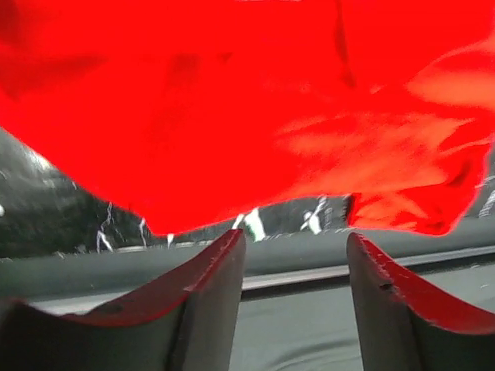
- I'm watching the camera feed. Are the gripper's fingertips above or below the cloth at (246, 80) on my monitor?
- below
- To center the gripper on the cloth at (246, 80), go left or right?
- left
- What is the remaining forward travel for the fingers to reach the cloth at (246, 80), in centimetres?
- roughly 6.9 centimetres
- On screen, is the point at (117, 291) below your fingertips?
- yes
